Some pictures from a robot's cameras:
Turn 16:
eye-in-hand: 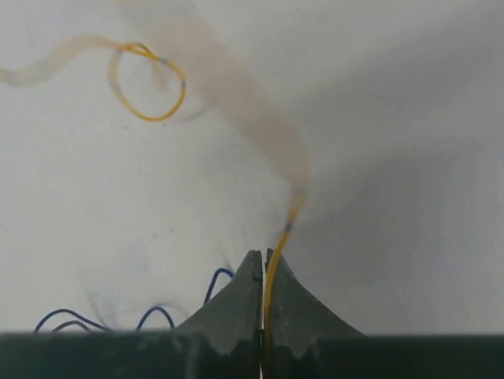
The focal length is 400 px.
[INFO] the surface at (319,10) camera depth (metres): 0.145
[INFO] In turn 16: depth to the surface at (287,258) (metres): 0.161
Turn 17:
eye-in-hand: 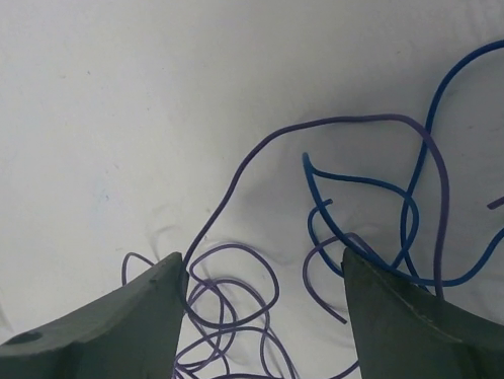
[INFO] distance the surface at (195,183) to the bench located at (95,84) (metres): 0.074
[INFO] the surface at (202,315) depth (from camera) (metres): 0.221
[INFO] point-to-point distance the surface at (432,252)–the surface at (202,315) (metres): 0.140
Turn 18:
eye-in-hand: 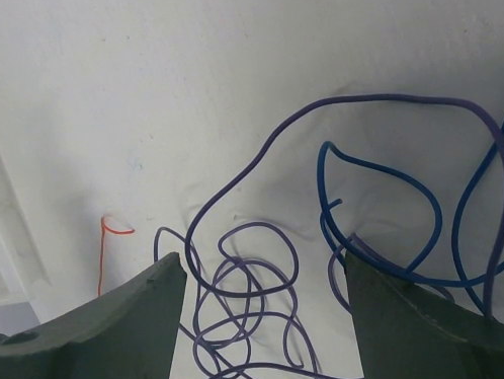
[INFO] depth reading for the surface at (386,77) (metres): 0.113
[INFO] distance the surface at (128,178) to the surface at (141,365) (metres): 0.172
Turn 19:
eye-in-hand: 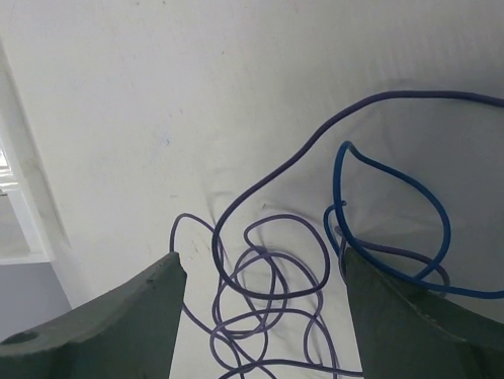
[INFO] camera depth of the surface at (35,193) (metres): 0.481
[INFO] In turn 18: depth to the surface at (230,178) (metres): 0.181
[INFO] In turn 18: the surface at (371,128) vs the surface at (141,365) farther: surface at (371,128)
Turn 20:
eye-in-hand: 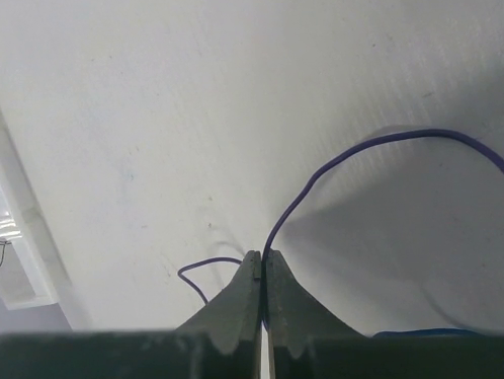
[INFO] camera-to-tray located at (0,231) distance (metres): 0.480
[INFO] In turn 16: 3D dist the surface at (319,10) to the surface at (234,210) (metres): 0.085
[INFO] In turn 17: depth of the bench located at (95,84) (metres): 0.202
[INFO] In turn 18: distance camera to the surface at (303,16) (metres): 0.126
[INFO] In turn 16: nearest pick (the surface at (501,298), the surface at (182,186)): surface at (501,298)
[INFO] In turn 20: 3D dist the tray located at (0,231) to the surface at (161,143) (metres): 0.383
